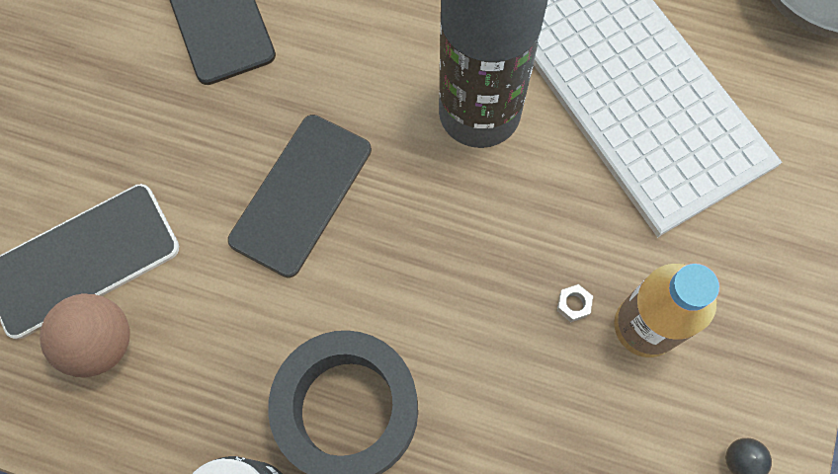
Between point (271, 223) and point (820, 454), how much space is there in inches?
19.22

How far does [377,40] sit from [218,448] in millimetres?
395

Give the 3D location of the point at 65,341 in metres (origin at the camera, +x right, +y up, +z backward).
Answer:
(-0.268, -0.079, -0.607)

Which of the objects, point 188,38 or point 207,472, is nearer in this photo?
point 207,472

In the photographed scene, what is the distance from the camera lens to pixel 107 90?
0.75 meters

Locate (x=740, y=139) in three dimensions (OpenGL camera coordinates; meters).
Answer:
(0.283, 0.086, -0.702)

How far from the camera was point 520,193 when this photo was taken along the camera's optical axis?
0.71 m

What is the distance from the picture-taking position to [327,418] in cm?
65.0

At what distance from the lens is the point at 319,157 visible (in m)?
0.71

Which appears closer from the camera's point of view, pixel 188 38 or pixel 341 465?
pixel 341 465

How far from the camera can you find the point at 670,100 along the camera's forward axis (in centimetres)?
71.5

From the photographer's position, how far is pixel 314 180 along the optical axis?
70.6cm

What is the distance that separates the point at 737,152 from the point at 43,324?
59.4 cm

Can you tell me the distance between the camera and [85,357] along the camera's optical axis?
61.2cm

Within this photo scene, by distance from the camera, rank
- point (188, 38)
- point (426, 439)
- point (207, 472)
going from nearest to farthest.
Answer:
point (207, 472), point (426, 439), point (188, 38)

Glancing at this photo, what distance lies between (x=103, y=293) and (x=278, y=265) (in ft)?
0.49

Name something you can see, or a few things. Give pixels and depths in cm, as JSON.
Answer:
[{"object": "bottle", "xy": [667, 309], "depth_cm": 56.2}]

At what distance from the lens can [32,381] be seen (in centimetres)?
66.3
